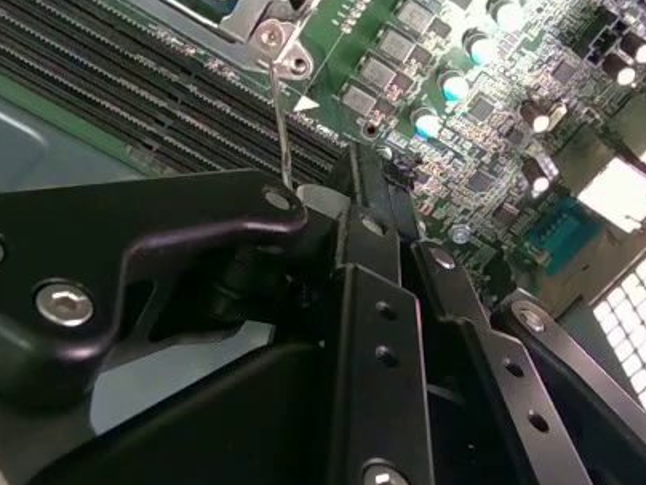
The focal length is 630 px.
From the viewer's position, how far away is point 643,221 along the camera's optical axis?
19.4 cm

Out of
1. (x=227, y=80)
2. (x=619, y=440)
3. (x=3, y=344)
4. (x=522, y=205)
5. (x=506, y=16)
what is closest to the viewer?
(x=3, y=344)

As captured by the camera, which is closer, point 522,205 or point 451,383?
point 451,383

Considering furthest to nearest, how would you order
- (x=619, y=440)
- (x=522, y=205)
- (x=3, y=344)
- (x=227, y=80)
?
(x=522, y=205) → (x=227, y=80) → (x=619, y=440) → (x=3, y=344)

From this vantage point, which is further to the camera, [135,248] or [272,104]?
[272,104]

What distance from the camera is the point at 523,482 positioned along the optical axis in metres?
0.074

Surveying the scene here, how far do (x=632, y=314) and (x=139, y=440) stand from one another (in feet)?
0.538

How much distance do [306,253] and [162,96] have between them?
11.9cm

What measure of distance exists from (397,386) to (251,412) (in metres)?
0.018

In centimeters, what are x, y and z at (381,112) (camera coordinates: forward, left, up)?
(20.9, -1.9, 4.3)

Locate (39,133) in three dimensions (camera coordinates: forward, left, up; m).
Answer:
(0.210, 0.095, 0.037)

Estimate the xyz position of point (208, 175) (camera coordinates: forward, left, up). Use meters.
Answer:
(0.106, 0.019, 0.011)

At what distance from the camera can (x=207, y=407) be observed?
0.073 meters

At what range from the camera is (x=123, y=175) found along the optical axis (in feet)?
0.723

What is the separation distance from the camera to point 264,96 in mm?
208

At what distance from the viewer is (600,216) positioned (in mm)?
197

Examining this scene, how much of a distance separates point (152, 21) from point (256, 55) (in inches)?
1.34

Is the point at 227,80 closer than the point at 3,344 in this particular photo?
No

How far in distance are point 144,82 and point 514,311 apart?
0.469 feet

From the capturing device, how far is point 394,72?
19.6 centimetres

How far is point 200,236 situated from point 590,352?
5.76 inches

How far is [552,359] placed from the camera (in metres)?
0.109

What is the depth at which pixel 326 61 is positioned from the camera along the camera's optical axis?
0.661 ft
